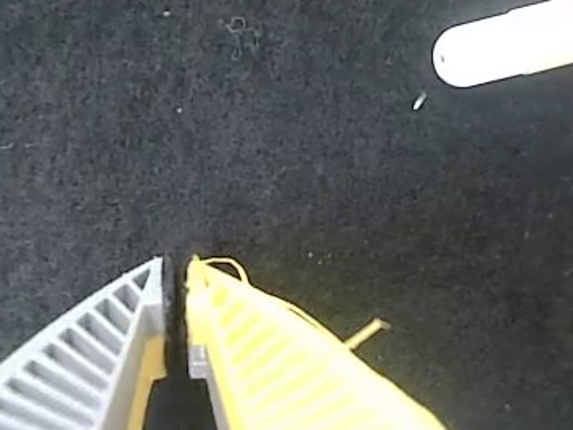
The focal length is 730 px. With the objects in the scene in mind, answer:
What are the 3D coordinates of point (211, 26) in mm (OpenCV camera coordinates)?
(-16, -41, 157)

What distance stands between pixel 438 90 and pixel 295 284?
5.3 centimetres

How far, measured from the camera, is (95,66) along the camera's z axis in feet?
0.510

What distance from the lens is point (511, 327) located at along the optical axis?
160 mm

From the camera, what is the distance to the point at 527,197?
0.161m

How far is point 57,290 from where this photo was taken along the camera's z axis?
0.155 m

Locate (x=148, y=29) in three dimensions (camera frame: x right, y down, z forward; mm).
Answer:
(-30, -41, 156)

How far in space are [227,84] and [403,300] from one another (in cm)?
6.0

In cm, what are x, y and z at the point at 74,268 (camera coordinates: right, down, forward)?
(-4.5, 1.1, 15.6)

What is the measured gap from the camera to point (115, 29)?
15.6cm

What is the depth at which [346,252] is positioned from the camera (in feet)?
0.521

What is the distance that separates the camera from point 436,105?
0.524ft

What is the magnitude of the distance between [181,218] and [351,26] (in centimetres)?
5.6

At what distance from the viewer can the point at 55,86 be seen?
155mm

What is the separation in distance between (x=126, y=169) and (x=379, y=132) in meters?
0.056

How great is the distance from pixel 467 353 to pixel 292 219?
47 millimetres

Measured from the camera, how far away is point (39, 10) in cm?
15.5

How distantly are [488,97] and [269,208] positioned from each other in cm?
5.4
